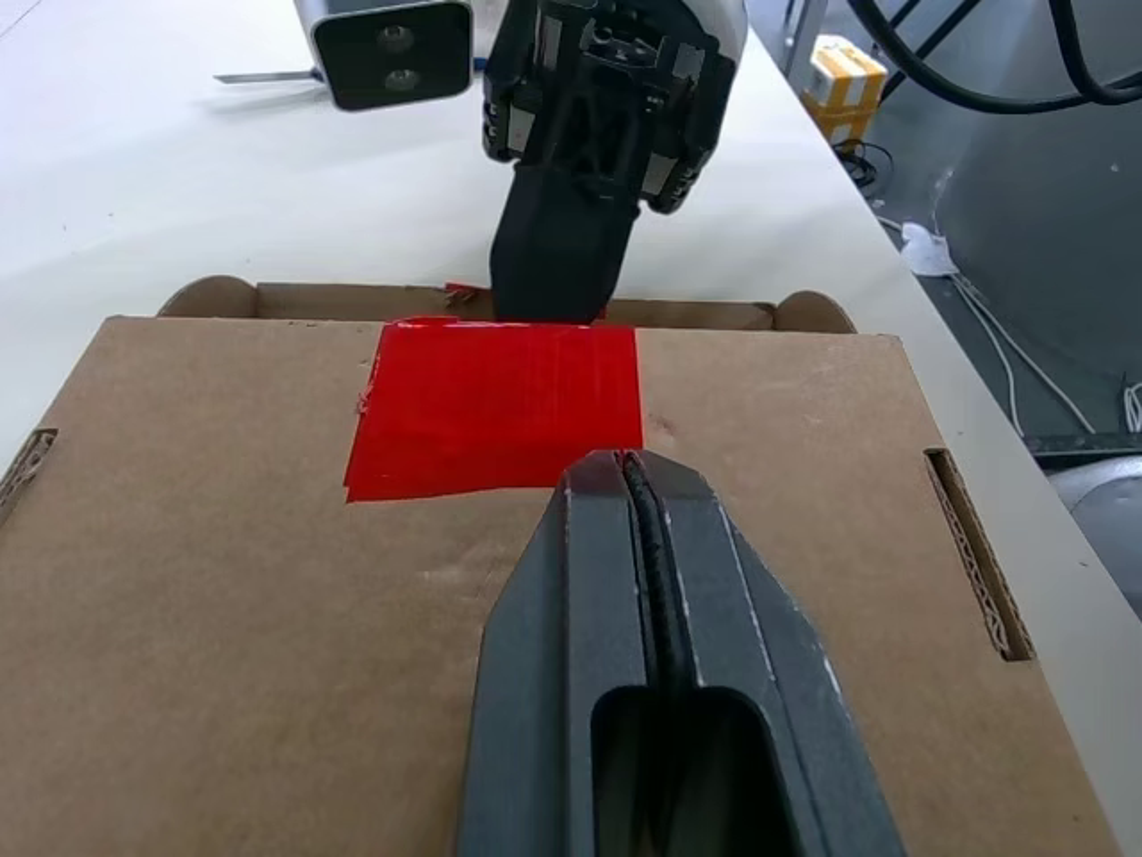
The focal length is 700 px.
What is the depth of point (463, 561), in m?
0.094
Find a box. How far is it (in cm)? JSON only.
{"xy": [239, 647], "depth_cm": 8.9}
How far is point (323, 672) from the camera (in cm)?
8.7
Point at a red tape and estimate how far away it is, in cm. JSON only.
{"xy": [473, 406], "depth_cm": 11.4}
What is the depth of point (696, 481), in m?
0.089
